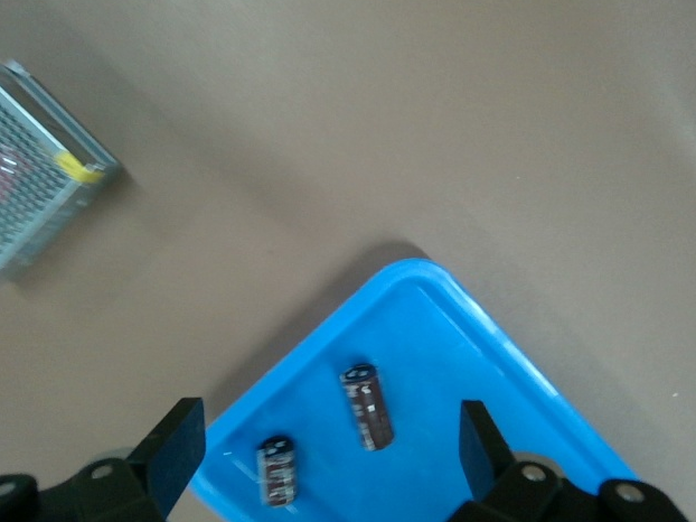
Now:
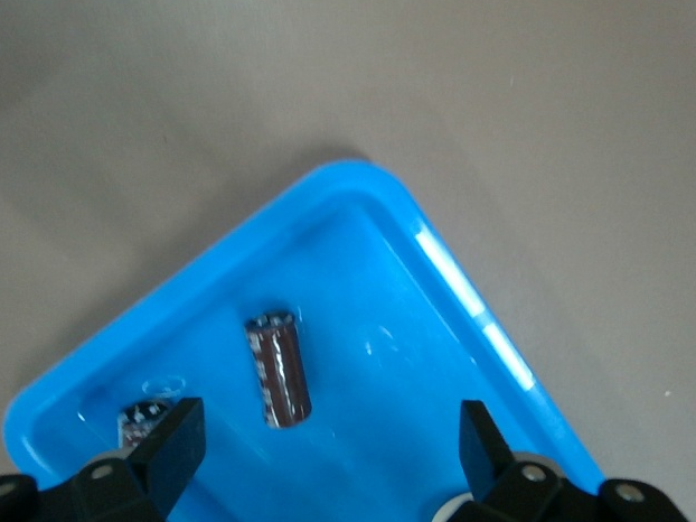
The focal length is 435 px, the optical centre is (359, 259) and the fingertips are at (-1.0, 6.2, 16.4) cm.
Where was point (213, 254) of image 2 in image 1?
[318, 335]
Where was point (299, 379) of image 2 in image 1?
[382, 413]
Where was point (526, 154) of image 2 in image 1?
[536, 229]
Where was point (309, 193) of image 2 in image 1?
[379, 285]
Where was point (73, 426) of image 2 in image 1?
[223, 461]
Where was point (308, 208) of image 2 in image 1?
[379, 295]
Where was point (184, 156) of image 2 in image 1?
[285, 262]
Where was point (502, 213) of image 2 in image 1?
[523, 274]
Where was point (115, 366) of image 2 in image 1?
[251, 418]
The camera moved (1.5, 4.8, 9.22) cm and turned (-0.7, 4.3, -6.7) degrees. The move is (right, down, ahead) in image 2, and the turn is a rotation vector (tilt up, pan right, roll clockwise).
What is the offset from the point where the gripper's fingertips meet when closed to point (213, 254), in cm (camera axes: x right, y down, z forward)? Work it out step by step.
Same point in image 1: (318, 335)
Lens distortion: small
Without the rotation = (318, 335) rotated by (0.7, -4.3, 6.7) degrees = (277, 323)
Disparity in y = 323 - 254 = 69 px
Pixels from centre = 323 - 259 = 64 px
Depth = (focal length × move down - pixels from centre × move ahead) / disparity = (435 × 4.8 - 64 × 9.22) / 69 = (2088 - 590.08) / 69 = 1497.92 / 69 = 21.7 cm
Right of the camera = (x - centre x) × depth / focal length = (213 - 359) × 21.7 / 435 = -7.3 cm
Down from the camera = (y - centre y) × depth / focal length = (254 - 259) × 21.7 / 435 = -0.2 cm
Offset = (right, down, depth) - fingertips = (-7.3, -0.2, 21.7) - (-1.0, 6.2, 16.4) = (-6.3, -6.4, 5.3) cm
Is that point where the fingertips would close? no
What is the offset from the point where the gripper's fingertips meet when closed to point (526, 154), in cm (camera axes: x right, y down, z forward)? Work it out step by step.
Same point in image 1: (536, 229)
Lens distortion: small
Without the rotation = (536, 229) rotated by (0.7, -4.3, 6.7) degrees = (502, 243)
Disparity in y = 243 - 154 = 89 px
Pixels from centre = 243 - 259 = -16 px
Depth = (focal length × move down - pixels from centre × move ahead) / disparity = (435 × 4.8 - (-16) × 9.22) / 89 = (2088 - (-147.52)) / 89 = 2235.52 / 89 = 25.1 cm
Right of the camera = (x - centre x) × depth / focal length = (526 - 359) × 25.1 / 435 = 9.6 cm
Down from the camera = (y - centre y) × depth / focal length = (154 - 259) × 25.1 / 435 = -6.1 cm
Offset = (right, down, depth) - fingertips = (9.6, -6.1, 25.1) - (-1.0, 6.2, 16.4) = (10.6, -12.3, 8.7) cm
Is that point where the fingertips would close? no
